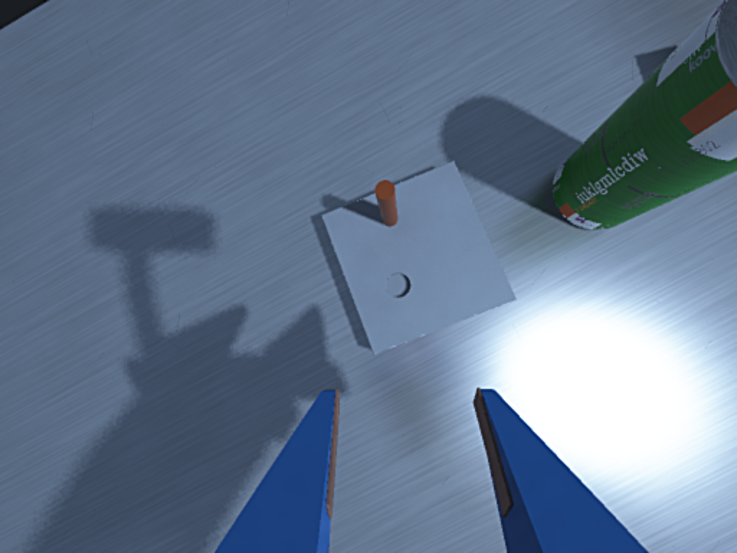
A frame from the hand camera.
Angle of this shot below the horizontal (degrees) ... 81
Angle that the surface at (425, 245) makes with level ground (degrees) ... 0
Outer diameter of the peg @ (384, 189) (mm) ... 10
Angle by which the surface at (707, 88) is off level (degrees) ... 90
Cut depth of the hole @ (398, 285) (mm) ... 5
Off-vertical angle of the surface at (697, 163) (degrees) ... 0
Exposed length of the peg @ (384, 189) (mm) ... 50
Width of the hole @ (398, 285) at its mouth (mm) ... 15
